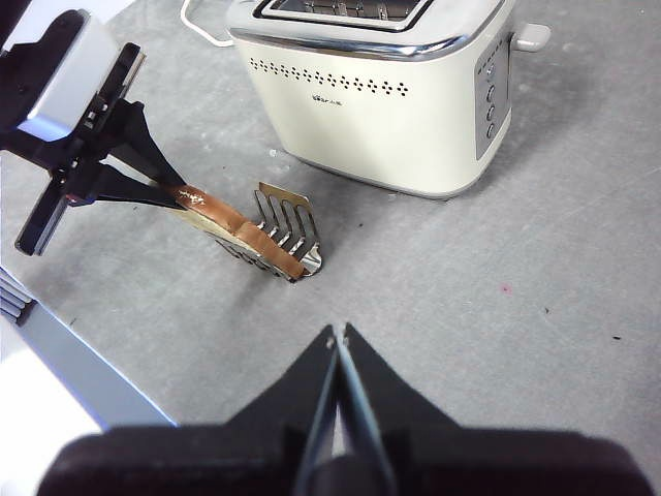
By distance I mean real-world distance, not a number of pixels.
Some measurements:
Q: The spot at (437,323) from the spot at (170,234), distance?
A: 12.8 in
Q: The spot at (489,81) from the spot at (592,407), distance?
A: 10.3 in
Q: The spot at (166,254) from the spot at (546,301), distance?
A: 15.5 in
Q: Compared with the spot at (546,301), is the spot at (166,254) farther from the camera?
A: Yes
